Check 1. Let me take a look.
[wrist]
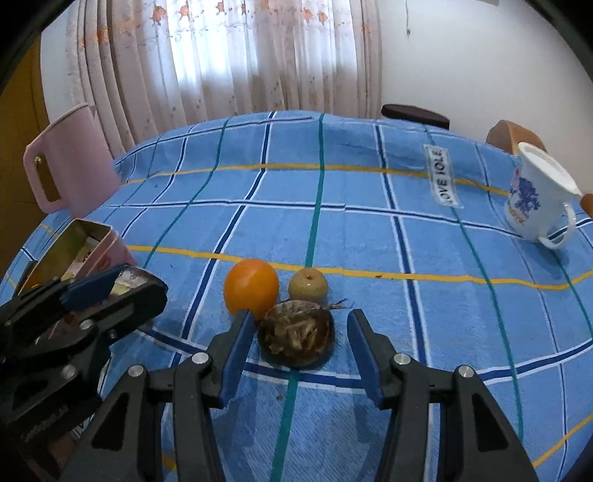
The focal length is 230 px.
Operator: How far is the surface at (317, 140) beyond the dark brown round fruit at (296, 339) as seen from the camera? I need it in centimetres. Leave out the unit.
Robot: 16.4
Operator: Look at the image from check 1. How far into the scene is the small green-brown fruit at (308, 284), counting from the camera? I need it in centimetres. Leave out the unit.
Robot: 13.5
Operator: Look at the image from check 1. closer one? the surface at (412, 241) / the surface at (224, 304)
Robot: surface at (224, 304)
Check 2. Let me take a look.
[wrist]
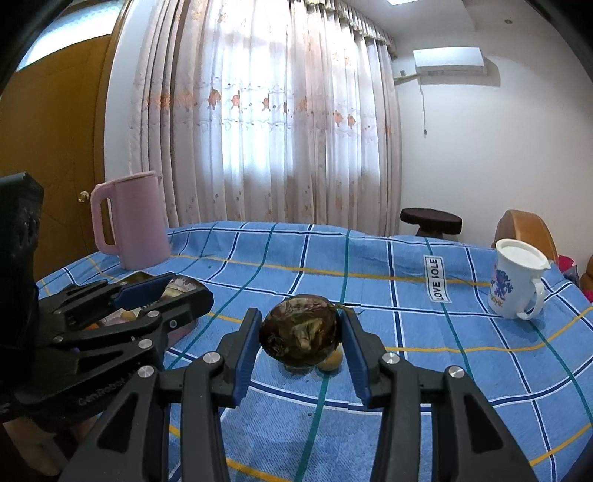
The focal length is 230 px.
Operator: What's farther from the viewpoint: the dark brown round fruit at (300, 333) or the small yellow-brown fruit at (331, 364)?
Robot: small yellow-brown fruit
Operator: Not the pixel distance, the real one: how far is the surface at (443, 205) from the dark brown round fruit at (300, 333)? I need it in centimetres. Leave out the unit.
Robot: 251.5
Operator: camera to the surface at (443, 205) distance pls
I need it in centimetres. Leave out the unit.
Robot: 201.4
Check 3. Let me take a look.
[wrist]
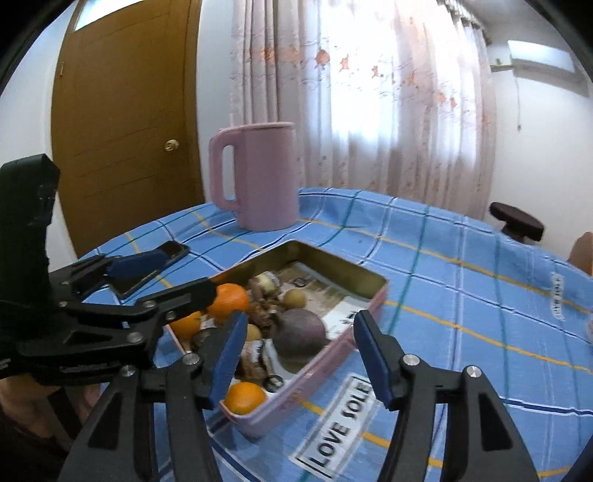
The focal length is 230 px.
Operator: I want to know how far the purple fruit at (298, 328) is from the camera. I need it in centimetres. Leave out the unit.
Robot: 17.6
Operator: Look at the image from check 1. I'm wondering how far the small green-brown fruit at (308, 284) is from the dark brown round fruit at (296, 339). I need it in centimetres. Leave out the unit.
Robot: 3.7
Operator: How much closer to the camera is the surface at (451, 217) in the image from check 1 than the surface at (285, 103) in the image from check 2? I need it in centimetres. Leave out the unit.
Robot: 103.1
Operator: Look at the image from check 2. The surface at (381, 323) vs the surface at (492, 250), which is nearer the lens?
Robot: surface at (381, 323)
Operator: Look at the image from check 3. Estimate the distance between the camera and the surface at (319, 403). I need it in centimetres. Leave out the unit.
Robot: 15.7
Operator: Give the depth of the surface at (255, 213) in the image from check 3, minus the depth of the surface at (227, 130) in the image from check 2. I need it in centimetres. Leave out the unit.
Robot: -62.1
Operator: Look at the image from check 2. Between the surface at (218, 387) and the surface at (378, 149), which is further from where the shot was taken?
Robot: surface at (378, 149)
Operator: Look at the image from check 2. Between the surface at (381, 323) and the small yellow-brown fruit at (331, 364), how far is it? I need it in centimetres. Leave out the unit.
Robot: 9.8
